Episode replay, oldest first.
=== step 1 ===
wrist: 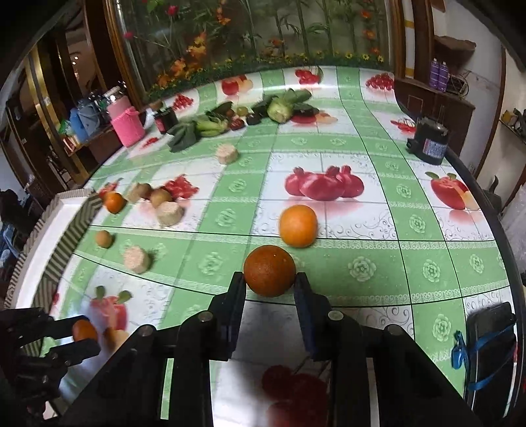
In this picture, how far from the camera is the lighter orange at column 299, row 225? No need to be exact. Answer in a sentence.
The lighter orange at column 299, row 225 sits about 149 mm away.

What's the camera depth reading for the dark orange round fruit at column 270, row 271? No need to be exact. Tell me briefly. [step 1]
107 mm or so.

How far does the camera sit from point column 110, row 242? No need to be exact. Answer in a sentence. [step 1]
I'd say 205 mm.

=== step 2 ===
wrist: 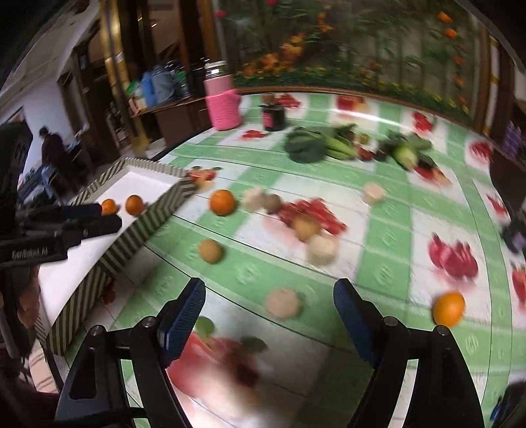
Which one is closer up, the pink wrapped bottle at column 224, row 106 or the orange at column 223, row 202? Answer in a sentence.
The orange is in front.

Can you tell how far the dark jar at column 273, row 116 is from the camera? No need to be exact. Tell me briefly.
408 mm or so.

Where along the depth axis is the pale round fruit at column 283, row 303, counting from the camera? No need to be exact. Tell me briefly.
Roughly 147 mm from the viewpoint.

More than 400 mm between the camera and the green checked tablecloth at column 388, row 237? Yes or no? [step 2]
no

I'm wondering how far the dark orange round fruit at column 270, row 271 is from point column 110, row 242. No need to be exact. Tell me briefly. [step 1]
About 230 mm, straight-line.

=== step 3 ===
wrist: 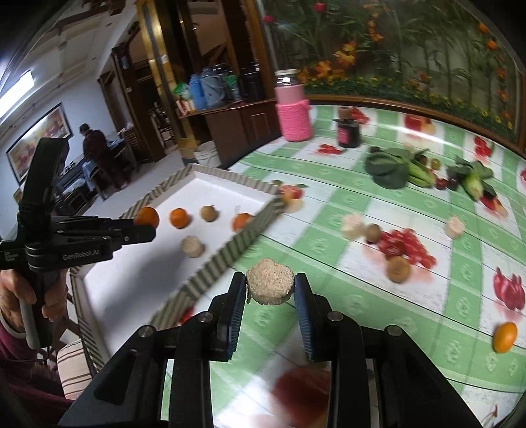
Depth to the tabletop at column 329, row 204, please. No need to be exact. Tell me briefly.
285 mm.

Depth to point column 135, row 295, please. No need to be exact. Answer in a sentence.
It's roughly 219 mm from the lens.

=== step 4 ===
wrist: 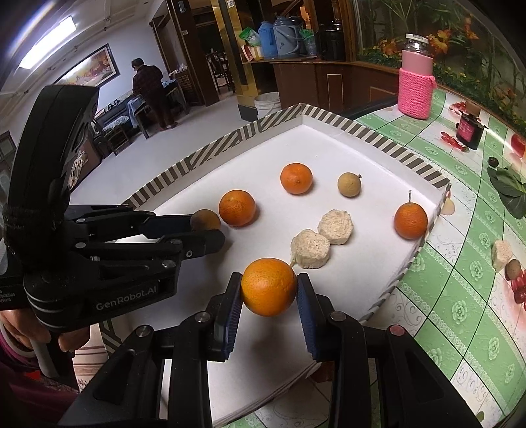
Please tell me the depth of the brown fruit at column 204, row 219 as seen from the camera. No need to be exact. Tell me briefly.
Estimated at 159 mm.

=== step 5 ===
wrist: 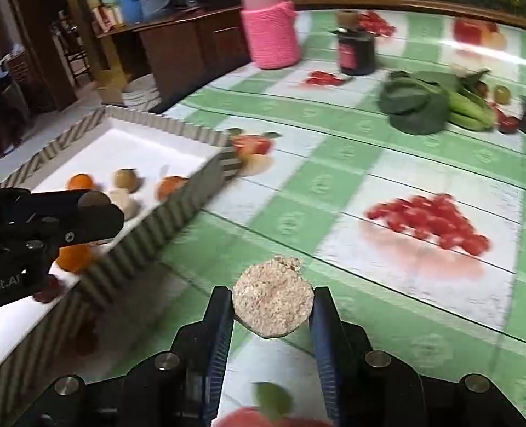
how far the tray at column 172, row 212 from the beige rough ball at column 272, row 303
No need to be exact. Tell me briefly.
160 mm or so.

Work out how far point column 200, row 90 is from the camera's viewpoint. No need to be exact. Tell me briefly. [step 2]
1188 mm, roughly.

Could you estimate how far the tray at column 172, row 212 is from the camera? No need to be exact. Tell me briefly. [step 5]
Around 253 mm.

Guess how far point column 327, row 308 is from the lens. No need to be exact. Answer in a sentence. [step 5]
Its depth is about 100 mm.

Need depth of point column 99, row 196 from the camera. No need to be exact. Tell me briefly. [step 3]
Close to 2907 mm.

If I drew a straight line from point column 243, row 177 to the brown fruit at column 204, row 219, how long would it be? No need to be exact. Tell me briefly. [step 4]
Around 85 mm, point to point.

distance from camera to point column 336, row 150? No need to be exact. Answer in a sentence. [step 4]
Point column 336, row 150 sits about 232 mm away.

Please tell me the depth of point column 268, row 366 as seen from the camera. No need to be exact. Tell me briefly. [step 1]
Around 111 mm.

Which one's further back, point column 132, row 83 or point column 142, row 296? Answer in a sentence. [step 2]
Point column 132, row 83 sits farther back.

